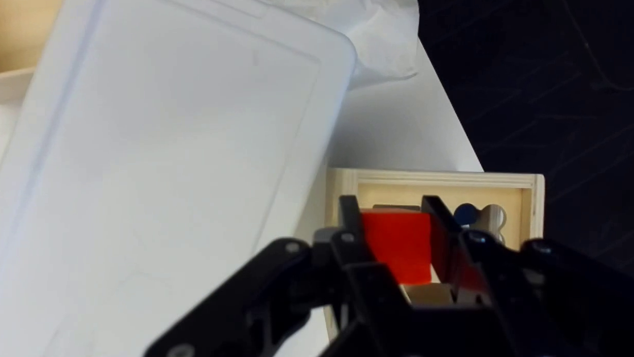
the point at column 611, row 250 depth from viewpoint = 1.26 m.
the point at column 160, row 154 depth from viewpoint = 0.27 m.
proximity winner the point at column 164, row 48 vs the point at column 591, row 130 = The point at column 164, row 48.
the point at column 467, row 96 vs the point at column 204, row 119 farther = The point at column 467, row 96.
